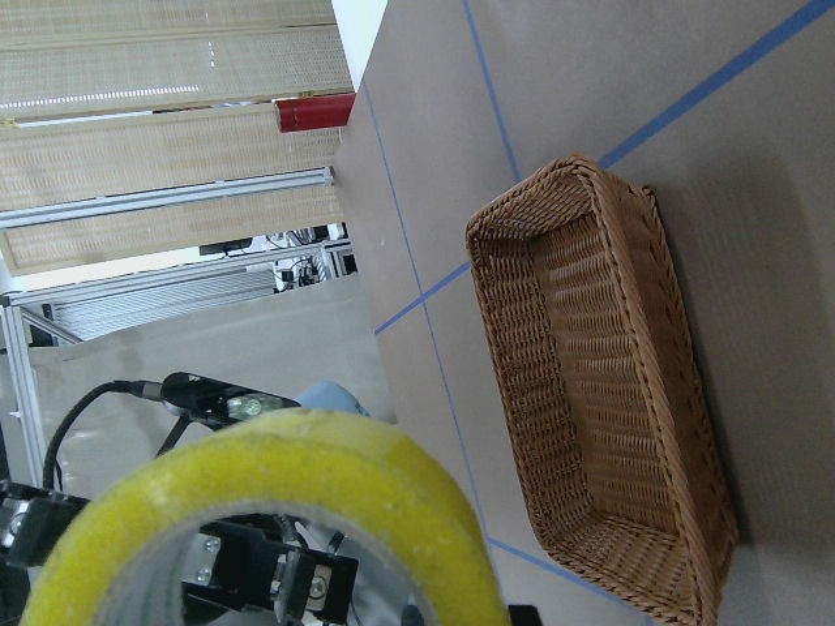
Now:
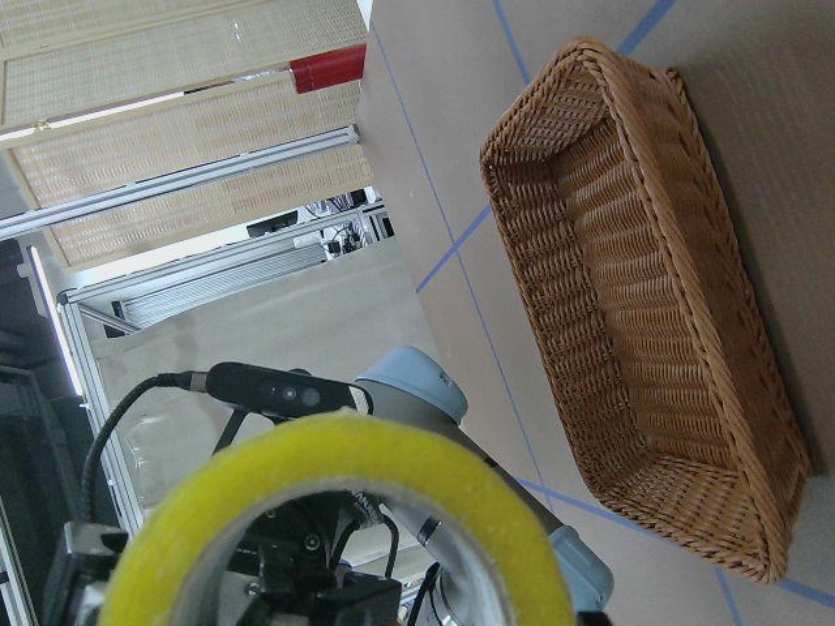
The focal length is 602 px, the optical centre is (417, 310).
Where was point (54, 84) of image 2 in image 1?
[25, 85]
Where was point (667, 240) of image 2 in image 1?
[636, 333]
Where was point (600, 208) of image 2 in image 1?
[572, 289]
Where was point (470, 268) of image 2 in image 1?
[435, 319]
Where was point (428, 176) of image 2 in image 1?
[403, 229]
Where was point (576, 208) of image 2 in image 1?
[549, 285]
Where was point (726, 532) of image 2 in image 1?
[663, 590]
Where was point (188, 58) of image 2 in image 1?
[168, 78]
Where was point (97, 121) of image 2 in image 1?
[67, 129]
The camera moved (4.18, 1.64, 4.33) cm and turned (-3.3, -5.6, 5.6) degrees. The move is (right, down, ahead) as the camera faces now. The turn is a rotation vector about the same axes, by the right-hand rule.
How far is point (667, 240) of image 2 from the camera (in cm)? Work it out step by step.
Match in image 1: (636, 333)
Lens distortion: small
Corrected for the turn = (636, 333) rotated by (3.3, 5.6, -5.6) degrees = (705, 273)
Shift in x = 705 - 667 = 38 px
Pixels from centre = 705 - 417 = 288 px
Depth = (focal length * move right - pixels from centre * move ahead) / shift = (602 * 4.18 - 288 * 4.33) / 38 = (2516.36 - 1247.04) / 38 = 1269.32 / 38 = 33.4 cm
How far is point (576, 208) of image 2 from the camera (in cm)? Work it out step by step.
Match in image 1: (549, 285)
Lens distortion: small
Corrected for the turn = (549, 285) rotated by (3.3, 5.6, -5.6) degrees = (608, 233)
Shift in x = 608 - 576 = 32 px
Pixels from centre = 608 - 417 = 191 px
Depth = (focal length * move right - pixels from centre * move ahead) / shift = (602 * 4.18 - 191 * 4.33) / 32 = (2516.36 - 827.03) / 32 = 1689.33 / 32 = 52.8 cm
